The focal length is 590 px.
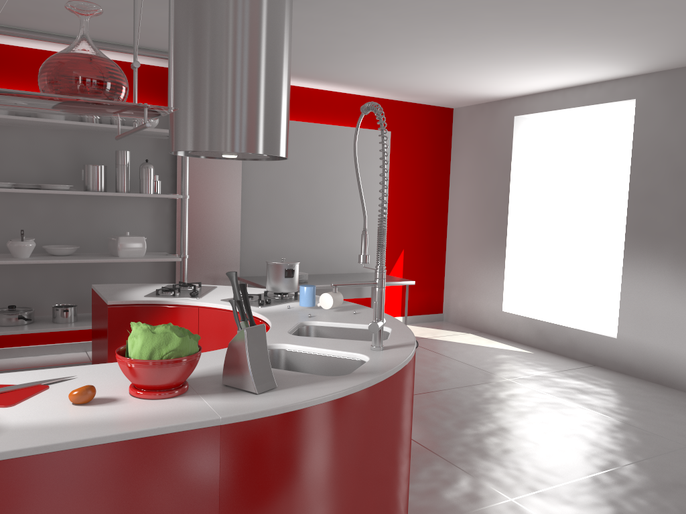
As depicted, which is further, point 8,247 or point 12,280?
point 12,280

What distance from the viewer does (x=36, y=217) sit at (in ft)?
15.7

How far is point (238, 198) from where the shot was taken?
5.54 m

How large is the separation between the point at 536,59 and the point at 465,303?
3163mm

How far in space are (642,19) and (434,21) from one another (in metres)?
1.26

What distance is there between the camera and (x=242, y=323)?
1719 millimetres

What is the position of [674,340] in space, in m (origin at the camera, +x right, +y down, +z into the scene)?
(2.71, 0.69, 4.85)

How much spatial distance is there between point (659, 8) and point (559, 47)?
0.94 metres

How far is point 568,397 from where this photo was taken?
4524 mm

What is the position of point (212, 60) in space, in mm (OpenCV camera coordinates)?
(-639, -964, 2914)

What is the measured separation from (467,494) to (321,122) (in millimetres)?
4336

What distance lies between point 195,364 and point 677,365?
178 inches

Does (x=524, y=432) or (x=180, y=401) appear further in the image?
(x=524, y=432)

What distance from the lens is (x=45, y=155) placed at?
15.7 ft

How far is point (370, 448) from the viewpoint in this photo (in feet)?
6.09

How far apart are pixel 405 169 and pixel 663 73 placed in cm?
282

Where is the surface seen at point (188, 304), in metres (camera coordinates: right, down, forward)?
(-0.80, 0.25, 3.08)

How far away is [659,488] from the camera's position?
3.08 meters

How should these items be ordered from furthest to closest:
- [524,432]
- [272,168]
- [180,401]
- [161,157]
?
[272,168] → [161,157] → [524,432] → [180,401]

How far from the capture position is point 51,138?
4.79 metres

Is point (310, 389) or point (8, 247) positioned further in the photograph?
point (8, 247)

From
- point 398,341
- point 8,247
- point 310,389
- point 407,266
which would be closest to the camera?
point 310,389

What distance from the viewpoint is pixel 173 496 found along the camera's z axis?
143 cm
